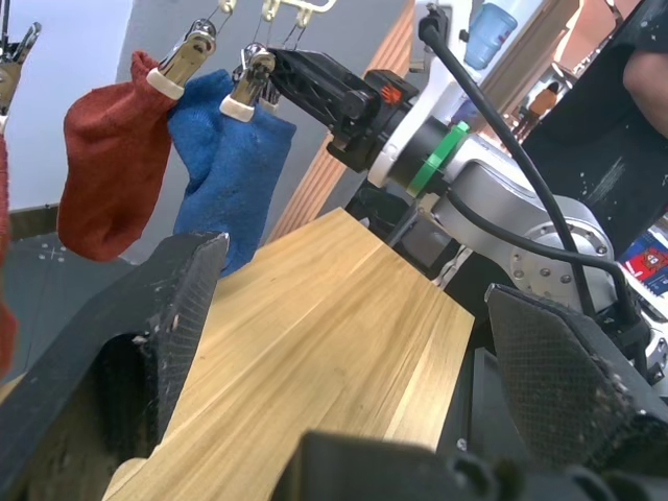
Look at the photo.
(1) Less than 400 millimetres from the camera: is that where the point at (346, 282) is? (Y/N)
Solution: N.
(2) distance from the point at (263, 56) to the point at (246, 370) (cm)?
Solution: ~24.9 centimetres.
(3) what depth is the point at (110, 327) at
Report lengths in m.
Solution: ~0.060 metres.
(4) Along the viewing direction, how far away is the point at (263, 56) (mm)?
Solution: ~227 millimetres.
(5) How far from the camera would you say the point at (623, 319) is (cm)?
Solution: ~23.3 centimetres.
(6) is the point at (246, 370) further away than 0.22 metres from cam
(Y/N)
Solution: Y.
